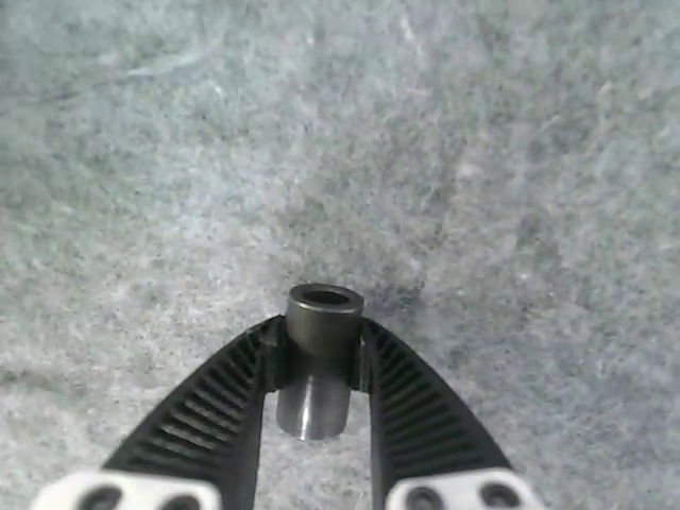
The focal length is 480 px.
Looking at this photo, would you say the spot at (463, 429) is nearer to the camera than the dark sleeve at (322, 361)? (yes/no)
yes
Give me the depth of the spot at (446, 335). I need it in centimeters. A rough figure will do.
13 cm
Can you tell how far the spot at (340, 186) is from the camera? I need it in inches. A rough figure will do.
5 in
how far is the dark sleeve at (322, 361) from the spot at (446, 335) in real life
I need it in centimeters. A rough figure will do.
4 cm
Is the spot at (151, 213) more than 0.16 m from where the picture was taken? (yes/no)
no
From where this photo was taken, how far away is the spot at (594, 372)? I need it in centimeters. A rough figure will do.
13 cm
